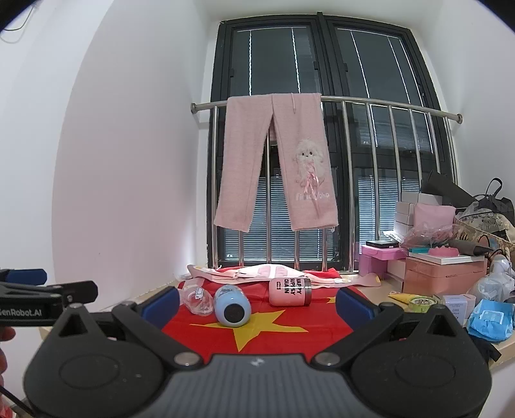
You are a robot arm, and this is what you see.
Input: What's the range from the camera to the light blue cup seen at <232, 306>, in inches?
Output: 20.0 inches
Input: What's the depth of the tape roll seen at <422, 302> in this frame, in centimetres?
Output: 48.7 centimetres
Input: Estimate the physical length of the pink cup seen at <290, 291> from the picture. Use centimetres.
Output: 11.9 centimetres
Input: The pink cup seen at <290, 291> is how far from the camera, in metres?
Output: 0.639 metres
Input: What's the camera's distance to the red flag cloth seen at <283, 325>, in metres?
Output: 0.528 metres
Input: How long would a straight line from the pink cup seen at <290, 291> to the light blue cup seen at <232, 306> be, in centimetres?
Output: 19.5 centimetres
